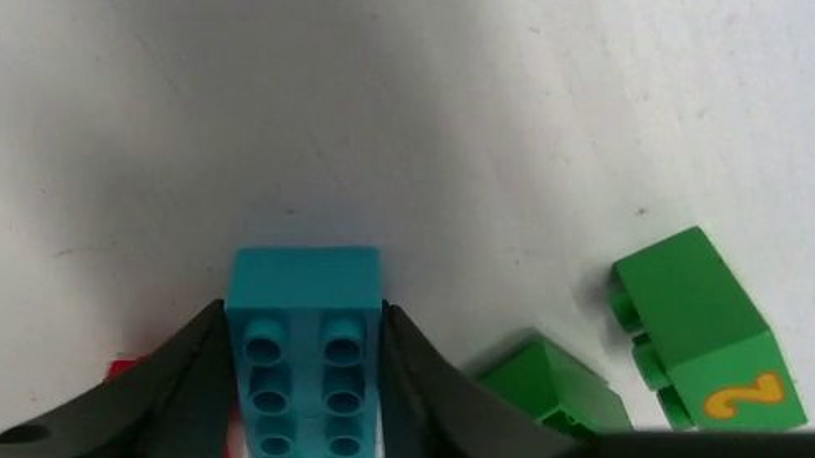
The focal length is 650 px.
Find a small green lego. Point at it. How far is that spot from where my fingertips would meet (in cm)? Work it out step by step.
Where the fingertips would meet: at (306, 315), depth ≈ 14.9 cm
Small green lego: at (706, 353), depth ≈ 11.8 cm
Ahead = object depth - fingertip depth = 11.8 - 14.9 = -3.1 cm
Right of the fingertips ≈ 7.5 cm
Down from the fingertips ≈ 0.4 cm
Distance = √(ahead² + right² + down²) = √((-3.1)² + 7.5² + 0.4²) = 8.1 cm
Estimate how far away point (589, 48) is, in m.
0.115
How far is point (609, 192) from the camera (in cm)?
13.4
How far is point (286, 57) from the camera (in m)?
0.118
